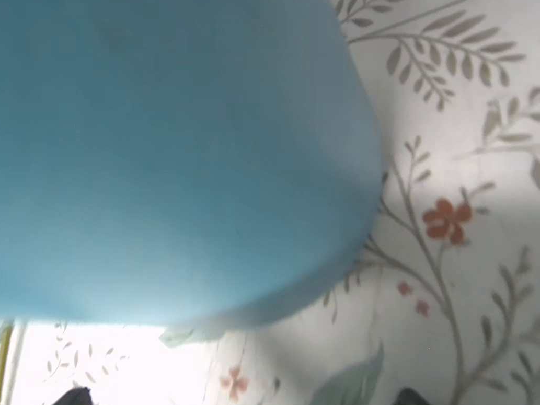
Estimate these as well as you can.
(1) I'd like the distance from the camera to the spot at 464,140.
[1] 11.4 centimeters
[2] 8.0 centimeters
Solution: 1
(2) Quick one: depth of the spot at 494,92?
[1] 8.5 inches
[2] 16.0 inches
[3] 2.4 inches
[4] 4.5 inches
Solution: 4
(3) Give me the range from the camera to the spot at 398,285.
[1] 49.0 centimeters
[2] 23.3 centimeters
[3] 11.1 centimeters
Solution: 3
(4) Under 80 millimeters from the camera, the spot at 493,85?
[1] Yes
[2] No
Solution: 2
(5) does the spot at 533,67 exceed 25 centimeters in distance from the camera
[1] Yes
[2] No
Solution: 2
